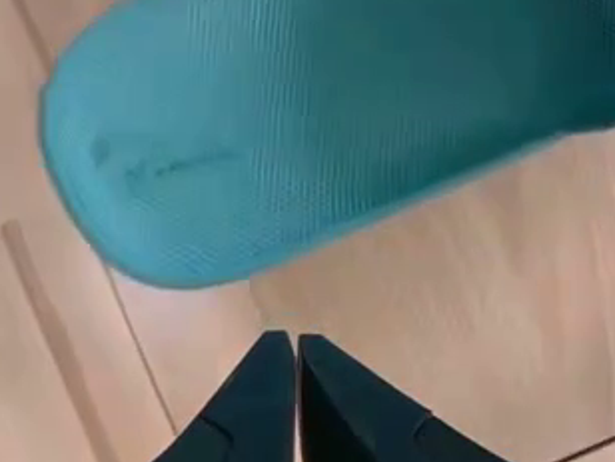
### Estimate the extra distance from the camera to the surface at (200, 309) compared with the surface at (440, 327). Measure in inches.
5.5

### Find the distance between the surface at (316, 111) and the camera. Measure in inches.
6.2

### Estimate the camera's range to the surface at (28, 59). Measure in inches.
12.9

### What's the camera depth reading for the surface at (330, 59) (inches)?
6.2

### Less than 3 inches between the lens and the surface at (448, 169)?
Nope

